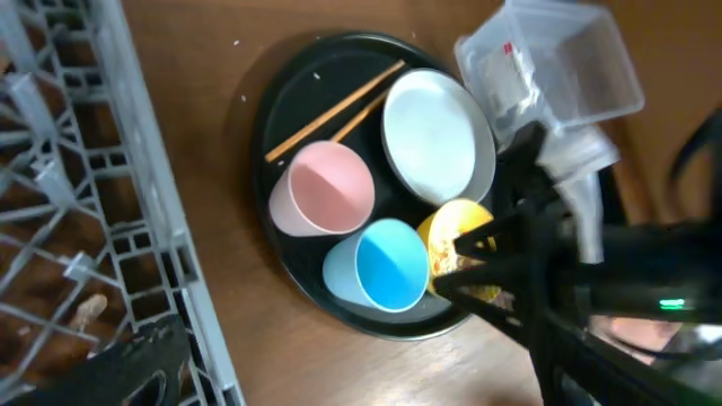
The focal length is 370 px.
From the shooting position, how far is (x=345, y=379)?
356mm

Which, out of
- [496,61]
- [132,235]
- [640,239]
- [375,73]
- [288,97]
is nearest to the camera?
[640,239]

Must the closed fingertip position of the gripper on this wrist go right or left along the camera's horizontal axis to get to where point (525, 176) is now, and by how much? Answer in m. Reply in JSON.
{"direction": "right", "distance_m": 0.095}

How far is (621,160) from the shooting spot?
0.748 meters

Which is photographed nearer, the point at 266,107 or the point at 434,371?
the point at 266,107

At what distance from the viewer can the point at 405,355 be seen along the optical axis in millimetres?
397

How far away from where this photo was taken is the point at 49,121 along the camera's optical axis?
0.243 meters

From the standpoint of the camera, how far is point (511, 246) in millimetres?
272

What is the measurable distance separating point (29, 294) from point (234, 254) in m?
0.138

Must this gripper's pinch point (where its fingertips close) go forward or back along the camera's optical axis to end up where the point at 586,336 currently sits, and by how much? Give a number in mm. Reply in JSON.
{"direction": "back", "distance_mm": 19}

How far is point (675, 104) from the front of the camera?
728mm

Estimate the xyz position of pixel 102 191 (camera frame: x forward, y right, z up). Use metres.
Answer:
(0.280, -0.201, 0.010)

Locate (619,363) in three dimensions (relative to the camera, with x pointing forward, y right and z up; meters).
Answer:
(0.066, 0.047, -0.029)

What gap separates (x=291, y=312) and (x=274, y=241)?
71 millimetres

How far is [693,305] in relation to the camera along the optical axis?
0.621ft

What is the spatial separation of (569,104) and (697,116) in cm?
26.3

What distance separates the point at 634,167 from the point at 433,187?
1.921ft

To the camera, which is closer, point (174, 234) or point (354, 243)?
point (174, 234)

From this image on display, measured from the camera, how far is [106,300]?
0.266 meters

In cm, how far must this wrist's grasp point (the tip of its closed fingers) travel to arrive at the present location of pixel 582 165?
16.9

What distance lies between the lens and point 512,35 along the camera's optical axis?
0.490 m

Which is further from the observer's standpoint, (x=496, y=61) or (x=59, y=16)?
(x=496, y=61)

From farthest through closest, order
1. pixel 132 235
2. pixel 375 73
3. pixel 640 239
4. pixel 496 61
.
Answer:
pixel 496 61
pixel 375 73
pixel 132 235
pixel 640 239

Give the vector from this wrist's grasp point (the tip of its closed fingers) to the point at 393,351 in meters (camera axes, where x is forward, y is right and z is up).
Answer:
(0.295, 0.034, -0.124)

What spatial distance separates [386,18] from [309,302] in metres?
0.382

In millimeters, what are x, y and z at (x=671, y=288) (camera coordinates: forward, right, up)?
(191, 163, -44)

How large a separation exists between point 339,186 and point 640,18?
81.2cm
